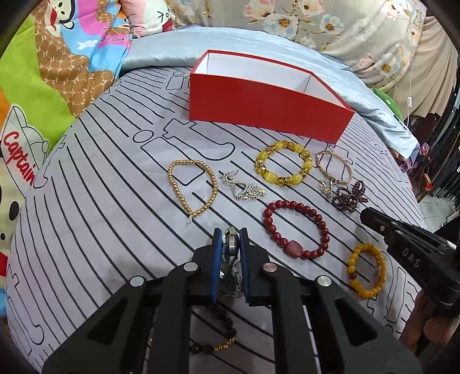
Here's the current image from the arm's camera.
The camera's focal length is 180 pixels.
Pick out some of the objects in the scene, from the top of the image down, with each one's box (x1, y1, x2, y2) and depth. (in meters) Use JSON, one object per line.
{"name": "red box", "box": [189, 50, 355, 144], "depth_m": 0.178}
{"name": "yellow bead bracelet", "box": [254, 140, 313, 186], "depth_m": 0.174}
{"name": "gold bead bracelet", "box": [167, 160, 218, 222], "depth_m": 0.141}
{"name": "dark red bead bracelet", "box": [262, 200, 330, 260], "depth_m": 0.132}

